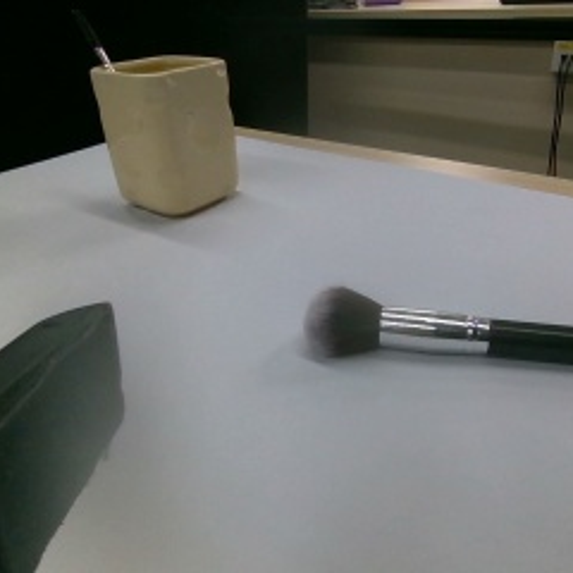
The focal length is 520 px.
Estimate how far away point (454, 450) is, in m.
0.198
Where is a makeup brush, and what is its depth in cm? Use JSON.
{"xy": [352, 325], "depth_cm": 24.2}
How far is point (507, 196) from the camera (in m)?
0.412
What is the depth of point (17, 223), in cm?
41.8
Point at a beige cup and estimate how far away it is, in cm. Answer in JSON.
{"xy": [161, 94], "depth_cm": 35.9}
